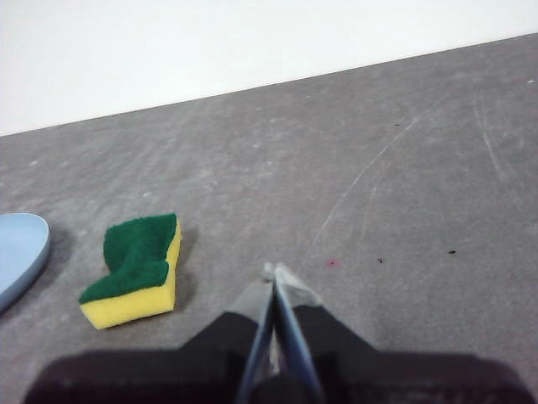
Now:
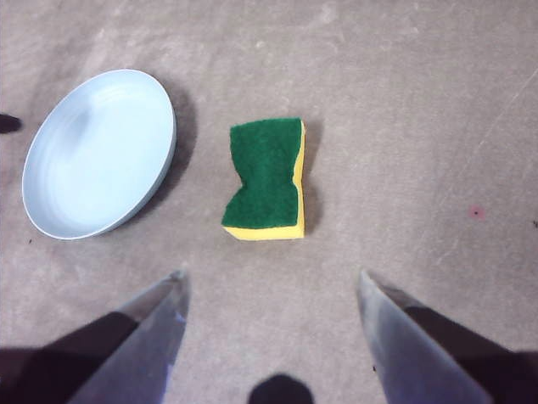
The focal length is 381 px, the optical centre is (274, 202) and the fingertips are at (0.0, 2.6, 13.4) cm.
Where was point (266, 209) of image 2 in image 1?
[132, 275]
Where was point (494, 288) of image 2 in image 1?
[360, 312]
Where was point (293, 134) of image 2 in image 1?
[168, 225]
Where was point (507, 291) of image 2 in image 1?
[372, 312]
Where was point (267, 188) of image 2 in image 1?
[136, 261]
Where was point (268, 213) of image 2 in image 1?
[134, 277]
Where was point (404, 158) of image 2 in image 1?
[268, 240]
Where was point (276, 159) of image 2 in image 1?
[149, 241]
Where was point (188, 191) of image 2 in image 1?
[46, 303]
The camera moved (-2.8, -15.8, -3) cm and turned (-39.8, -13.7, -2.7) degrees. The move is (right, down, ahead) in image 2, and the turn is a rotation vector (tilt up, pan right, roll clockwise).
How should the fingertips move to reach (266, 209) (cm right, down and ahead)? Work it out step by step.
Match in image 1: (132, 275)
Lens distortion: small
With the camera's turn undone = (132, 275) rotated by (39.8, 13.7, 2.7) degrees = (225, -11)
Parallax in y = -11 - 209 = -220 px
Pixels from centre = -11 - 202 = -213 px
Depth = (focal length · move down - pixels from centre · move ahead) / parallax = (381 · (-15.8) - (-213) · (-3)) / (-220) = (-6019.8 - 639) / (-220) = -6658.8 / (-220) = 30.3 cm
Right of the camera = (x - centre x) · depth / focal length = (266 - 274) · 30.3 / 381 = -0.6 cm
Down from the camera = (y - centre y) · depth / focal length = (209 - 202) · 30.3 / 381 = 0.6 cm
From the fingertips = (right, down, depth) - fingertips = (-0.6, 0.6, 30.3) - (0.0, 2.6, 13.4) = (-0.6, -2.0, 16.9) cm
If I closed now, would that point be between the fingertips? no
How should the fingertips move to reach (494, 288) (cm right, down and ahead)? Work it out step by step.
Match in image 1: (360, 312)
Lens distortion: small
With the camera's turn undone = (360, 312) rotated by (39.8, 13.7, 2.7) degrees = (474, 38)
Parallax in y = 38 - 288 = -250 px
Pixels from centre = 38 - 202 = -164 px
Depth = (focal length · move down - pixels from centre · move ahead) / parallax = (381 · (-15.8) - (-164) · (-3)) / (-250) = (-6019.8 - 492) / (-250) = -6511.8 / (-250) = 26.0 cm
Right of the camera ≈ 14.8 cm
Down from the camera ≈ 5.9 cm
From the fingertips = (right, down, depth) - fingertips = (14.8, 5.9, 26.0) - (0.0, 2.6, 13.4) = (14.8, 3.3, 12.6) cm
If I closed now, would that point be between the fingertips? no
